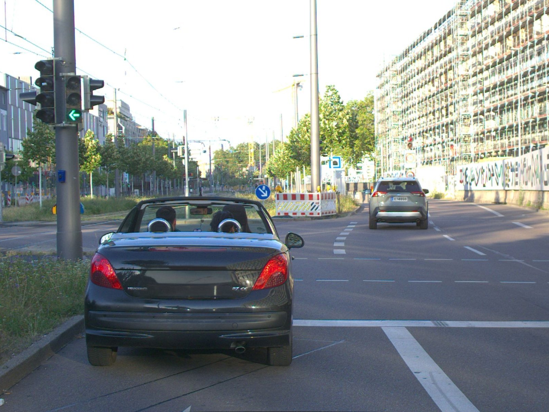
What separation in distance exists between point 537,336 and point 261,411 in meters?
4.76

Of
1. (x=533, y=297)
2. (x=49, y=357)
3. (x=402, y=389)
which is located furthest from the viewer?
(x=533, y=297)

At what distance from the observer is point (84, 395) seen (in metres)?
8.38

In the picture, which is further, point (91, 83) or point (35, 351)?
point (91, 83)

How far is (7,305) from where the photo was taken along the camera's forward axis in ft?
37.4

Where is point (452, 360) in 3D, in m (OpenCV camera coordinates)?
(1.53, 1.32, 10.11)

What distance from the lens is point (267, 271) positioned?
920 cm

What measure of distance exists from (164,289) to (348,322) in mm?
3916

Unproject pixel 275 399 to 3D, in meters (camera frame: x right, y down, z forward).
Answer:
(0.00, 1.34, 8.25)

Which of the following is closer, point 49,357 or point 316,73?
point 49,357

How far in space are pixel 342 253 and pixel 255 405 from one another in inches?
649

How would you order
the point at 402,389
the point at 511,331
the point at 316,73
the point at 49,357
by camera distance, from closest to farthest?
the point at 402,389 → the point at 49,357 → the point at 511,331 → the point at 316,73

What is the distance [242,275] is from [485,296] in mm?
7158

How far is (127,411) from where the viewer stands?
25.5ft

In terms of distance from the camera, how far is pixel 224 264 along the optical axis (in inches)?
361

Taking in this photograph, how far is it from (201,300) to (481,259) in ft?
48.5

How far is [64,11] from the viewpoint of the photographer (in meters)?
20.1

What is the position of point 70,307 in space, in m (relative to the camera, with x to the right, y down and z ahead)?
(-2.12, 1.05, 12.23)

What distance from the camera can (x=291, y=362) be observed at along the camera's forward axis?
9.37 meters

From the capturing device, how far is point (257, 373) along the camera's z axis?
940cm

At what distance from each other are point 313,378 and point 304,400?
928 mm

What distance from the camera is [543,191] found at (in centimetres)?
6236

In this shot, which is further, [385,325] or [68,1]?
[68,1]
